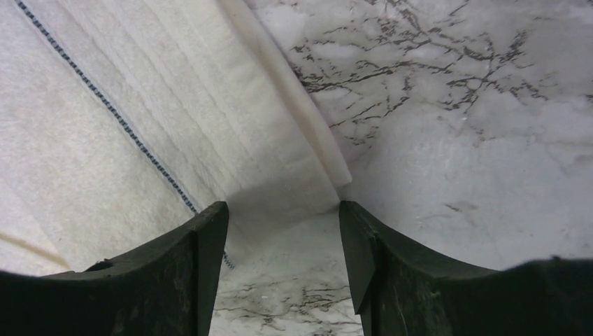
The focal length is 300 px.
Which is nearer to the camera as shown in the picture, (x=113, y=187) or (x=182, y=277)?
(x=182, y=277)

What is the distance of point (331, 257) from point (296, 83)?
0.092 m

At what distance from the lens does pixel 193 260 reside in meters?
0.096

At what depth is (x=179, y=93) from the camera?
0.476 feet

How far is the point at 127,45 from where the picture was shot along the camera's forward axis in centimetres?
14.1

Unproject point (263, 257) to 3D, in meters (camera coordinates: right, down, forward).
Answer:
(-0.020, 0.049, 0.171)

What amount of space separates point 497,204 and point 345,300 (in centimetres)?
9.4

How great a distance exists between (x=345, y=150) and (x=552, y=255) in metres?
0.111

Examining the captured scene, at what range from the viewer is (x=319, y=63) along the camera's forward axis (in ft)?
0.427

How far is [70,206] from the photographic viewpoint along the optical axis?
0.589 ft

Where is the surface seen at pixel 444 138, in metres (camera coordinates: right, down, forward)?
(0.064, -0.014, 0.133)

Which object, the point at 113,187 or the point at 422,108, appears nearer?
the point at 422,108

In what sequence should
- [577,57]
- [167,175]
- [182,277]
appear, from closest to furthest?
[182,277]
[577,57]
[167,175]

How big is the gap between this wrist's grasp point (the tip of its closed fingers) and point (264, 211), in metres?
0.016

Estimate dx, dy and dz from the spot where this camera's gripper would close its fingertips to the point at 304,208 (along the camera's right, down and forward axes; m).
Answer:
(0.010, 0.001, 0.007)

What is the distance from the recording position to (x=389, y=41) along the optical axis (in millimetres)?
123

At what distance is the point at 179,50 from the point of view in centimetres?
13.8

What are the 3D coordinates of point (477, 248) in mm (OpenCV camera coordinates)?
(88, 38, 148)

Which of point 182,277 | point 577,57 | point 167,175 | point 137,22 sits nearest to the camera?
point 182,277

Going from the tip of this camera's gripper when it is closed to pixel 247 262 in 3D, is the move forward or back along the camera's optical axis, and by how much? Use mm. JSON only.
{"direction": "forward", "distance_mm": 25}

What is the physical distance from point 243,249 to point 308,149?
71mm

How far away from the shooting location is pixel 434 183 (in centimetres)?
14.0

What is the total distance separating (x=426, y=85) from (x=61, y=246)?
23.0cm

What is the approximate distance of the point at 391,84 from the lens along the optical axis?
129 mm

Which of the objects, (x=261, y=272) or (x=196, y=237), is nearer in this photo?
(x=196, y=237)

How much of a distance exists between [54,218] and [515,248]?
25.8 cm

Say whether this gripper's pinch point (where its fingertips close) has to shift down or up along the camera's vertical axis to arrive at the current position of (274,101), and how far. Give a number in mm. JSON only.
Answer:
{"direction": "up", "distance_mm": 50}
